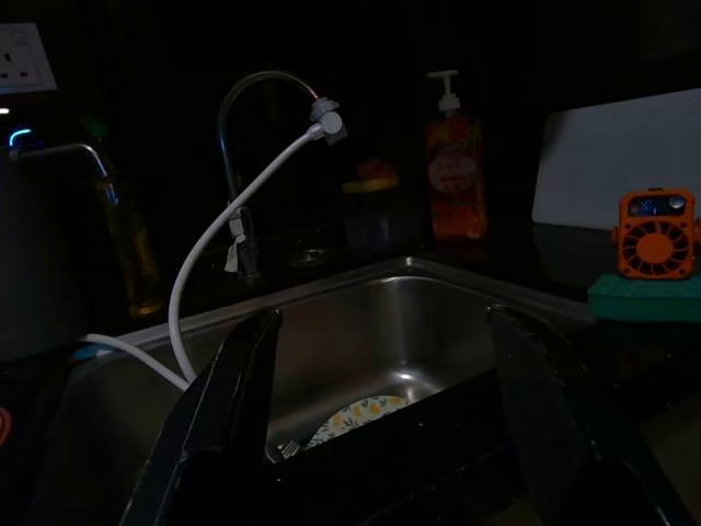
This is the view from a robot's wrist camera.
So how far away from us is pixel (75, 395) in this picture? Around 49.6 cm.
How far off is pixel (342, 275) from whoever took this picture? Around 72.0 cm.
Check if pixel (22, 171) is closer to camera than pixel (542, 231). Answer yes or no. Yes.
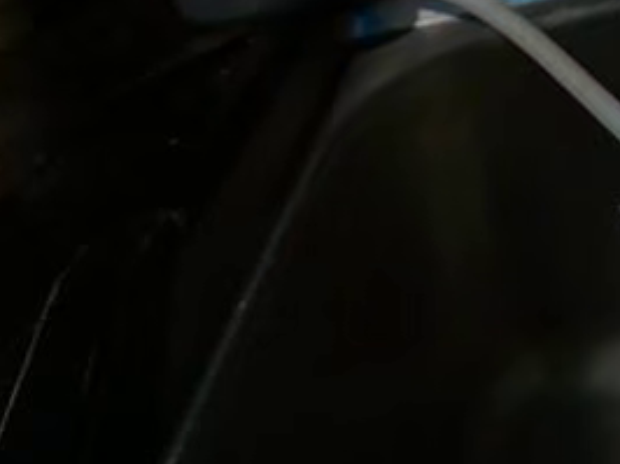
So how far away from us is pixel (462, 82) in this picture? Around 38.9 cm.
How far off is pixel (122, 40) from whoever took this picture? Around 46.8 cm.
Check if pixel (262, 269) is closer to camera than pixel (453, 245). Answer yes or no. Yes.
